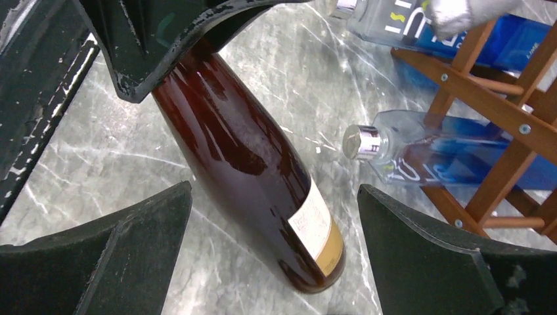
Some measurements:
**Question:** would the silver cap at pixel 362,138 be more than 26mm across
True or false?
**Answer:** true

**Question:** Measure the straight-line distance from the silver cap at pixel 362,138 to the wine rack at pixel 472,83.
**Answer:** 126mm

